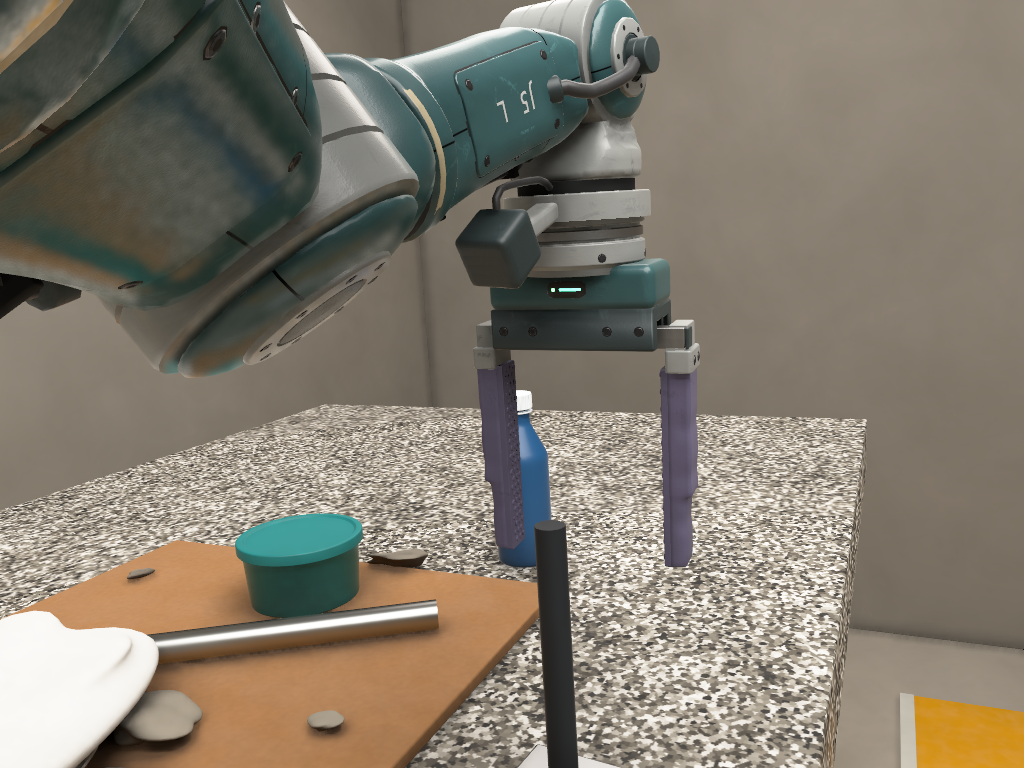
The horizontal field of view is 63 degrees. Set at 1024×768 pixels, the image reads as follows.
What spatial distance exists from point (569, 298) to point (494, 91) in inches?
4.48

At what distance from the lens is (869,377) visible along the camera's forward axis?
2.168m

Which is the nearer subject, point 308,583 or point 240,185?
point 240,185

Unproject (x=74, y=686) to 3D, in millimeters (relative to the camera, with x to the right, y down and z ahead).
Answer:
(-256, 177, 492)

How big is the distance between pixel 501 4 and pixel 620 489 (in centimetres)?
184.8

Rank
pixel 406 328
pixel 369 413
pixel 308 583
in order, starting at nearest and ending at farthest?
pixel 308 583 < pixel 369 413 < pixel 406 328

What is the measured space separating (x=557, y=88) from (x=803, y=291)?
200.8 cm

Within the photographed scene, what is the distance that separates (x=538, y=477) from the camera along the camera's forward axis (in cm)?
76.2

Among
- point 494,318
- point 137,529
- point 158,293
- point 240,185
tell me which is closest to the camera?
point 240,185

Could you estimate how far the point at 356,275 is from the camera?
8.06 inches

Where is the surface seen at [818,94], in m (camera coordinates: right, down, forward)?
(0.765, -0.723, 2.100)

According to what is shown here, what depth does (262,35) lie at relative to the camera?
10.8 centimetres

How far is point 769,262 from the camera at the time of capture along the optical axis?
221.8 cm

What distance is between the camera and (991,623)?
2.153 meters

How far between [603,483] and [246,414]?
1.165 meters

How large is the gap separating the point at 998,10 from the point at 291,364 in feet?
6.057

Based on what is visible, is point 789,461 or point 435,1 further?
point 435,1

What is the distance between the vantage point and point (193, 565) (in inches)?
31.73

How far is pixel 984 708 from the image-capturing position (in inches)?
74.10

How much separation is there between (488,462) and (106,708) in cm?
26.9

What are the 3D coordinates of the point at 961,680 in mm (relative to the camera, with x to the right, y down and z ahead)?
(1074, 708, 2010)

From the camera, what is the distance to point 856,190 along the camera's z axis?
6.900 ft

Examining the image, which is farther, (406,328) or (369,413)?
(406,328)
